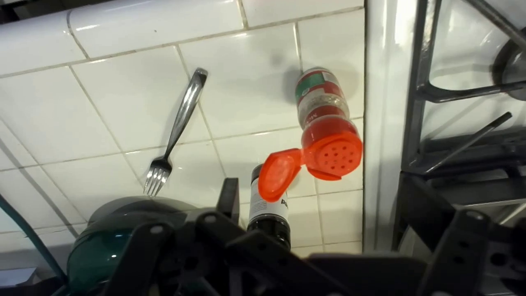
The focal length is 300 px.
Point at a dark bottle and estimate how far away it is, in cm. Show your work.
Pixel: (269, 213)
Opposite edges: (250, 207), (287, 207)
Apparent size = 287 - 250 = 37 px
Actual size: about 4.0 cm
Depth = focal length * actual size / apparent size = 300 * 4.0 / 37 = 32.4 cm
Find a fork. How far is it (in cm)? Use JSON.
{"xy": [159, 171], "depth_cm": 36.7}
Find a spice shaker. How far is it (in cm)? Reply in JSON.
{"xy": [329, 153], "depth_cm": 20.7}
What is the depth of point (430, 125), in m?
0.37
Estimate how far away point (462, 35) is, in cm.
30.2
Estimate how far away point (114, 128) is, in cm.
34.0
